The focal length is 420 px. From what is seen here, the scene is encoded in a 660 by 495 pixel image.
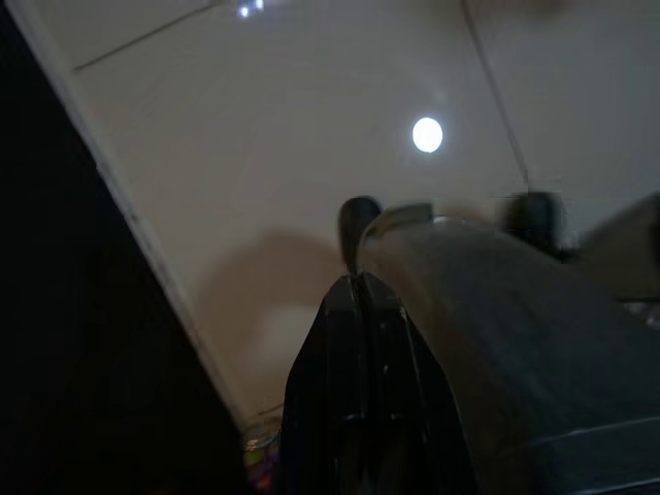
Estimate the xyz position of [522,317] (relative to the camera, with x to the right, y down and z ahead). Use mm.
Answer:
(55, 21, 121)

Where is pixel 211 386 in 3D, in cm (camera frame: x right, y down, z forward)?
(-17.0, 19.6, 58.4)

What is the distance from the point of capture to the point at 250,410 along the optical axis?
0.59 metres

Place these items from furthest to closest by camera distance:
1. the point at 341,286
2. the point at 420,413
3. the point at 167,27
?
the point at 167,27 → the point at 341,286 → the point at 420,413

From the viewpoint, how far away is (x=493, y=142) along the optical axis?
60.3 cm

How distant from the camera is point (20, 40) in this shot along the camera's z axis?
50.3cm

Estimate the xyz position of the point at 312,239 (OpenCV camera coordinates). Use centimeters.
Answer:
(-2.9, -0.9, 59.2)

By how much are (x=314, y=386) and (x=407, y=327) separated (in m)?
0.02

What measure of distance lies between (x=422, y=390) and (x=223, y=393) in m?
0.57

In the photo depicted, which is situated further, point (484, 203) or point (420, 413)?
point (484, 203)

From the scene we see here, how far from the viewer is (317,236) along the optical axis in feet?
1.94

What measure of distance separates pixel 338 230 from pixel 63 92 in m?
0.39

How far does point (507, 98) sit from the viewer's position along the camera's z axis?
598 mm

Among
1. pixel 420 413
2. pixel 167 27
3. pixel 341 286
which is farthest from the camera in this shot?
pixel 167 27

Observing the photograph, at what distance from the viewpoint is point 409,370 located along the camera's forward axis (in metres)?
0.07

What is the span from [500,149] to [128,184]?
51.8 cm

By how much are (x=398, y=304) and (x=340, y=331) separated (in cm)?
1.4

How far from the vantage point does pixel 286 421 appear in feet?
0.22

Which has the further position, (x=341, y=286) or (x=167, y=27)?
(x=167, y=27)

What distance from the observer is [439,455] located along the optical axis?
0.202ft

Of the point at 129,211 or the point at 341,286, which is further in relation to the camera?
the point at 129,211

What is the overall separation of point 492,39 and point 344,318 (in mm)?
624

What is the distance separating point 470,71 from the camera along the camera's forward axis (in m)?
0.58
